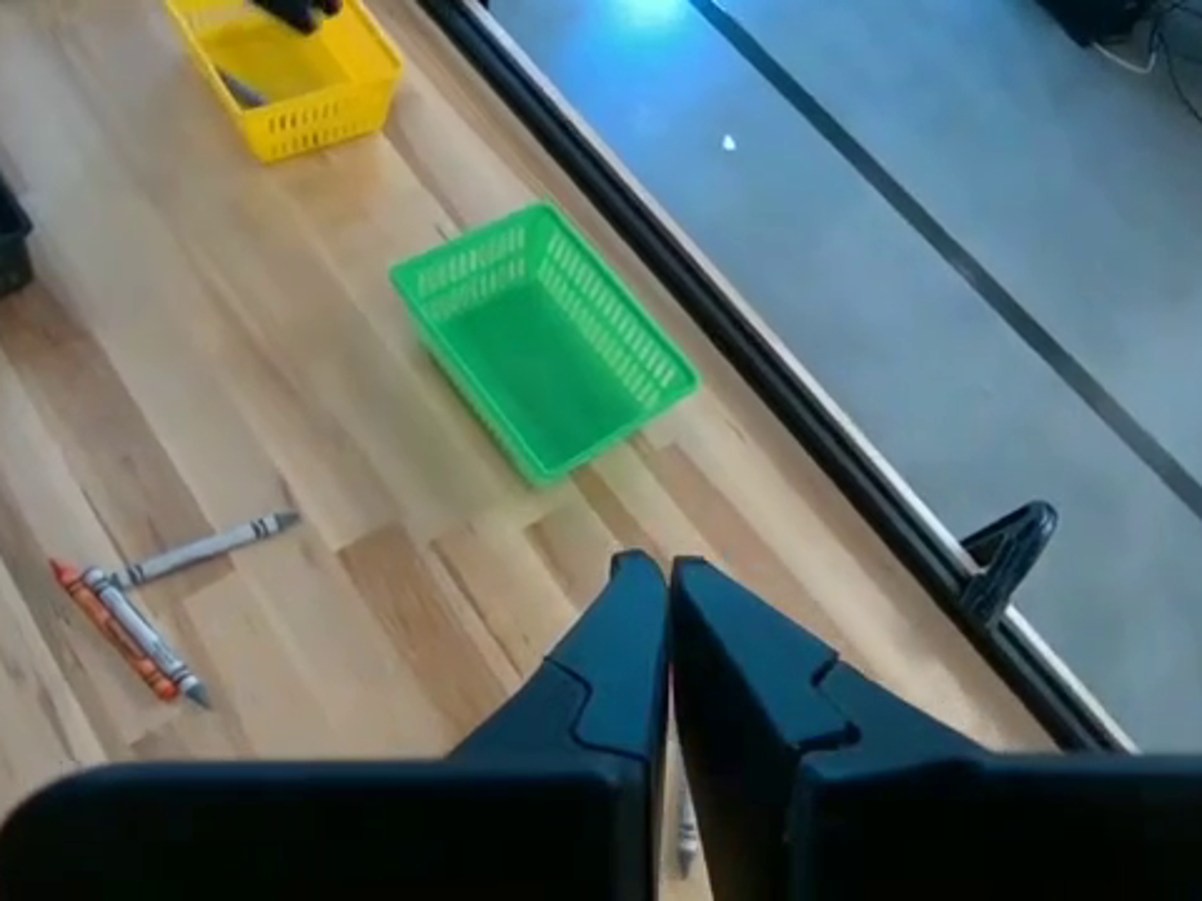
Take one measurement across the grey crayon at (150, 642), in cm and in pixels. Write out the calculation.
Actual size ≈ 9.1 cm
Edges: (87, 570), (207, 708)
Apparent size = √((207 - 87)² + (708 - 570)²) = 183 px
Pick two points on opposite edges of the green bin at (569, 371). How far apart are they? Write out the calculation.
Actual size ≈ 15.0 cm
Edges: (468, 234), (621, 438)
Apparent size = √((621 - 468)² + (438 - 234)²) = 255 px
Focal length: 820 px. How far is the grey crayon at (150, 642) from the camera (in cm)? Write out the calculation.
Distance from the camera = focal length · actual size / apparent size = 820 · 9.1 / 183 = 40.8 cm
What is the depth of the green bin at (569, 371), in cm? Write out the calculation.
Distance from the camera = focal length · actual size / apparent size = 820 · 15.0 / 255 = 48.2 cm
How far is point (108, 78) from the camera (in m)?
0.533
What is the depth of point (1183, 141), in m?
2.330
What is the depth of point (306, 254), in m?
0.506
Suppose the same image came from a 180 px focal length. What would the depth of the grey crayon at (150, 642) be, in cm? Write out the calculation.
Distance from the camera = focal length · actual size / apparent size = 180 · 9.1 / 183 = 9.0 cm
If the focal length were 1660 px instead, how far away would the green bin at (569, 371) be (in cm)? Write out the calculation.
Distance from the camera = focal length · actual size / apparent size = 1660 · 15.0 / 255 = 97.6 cm
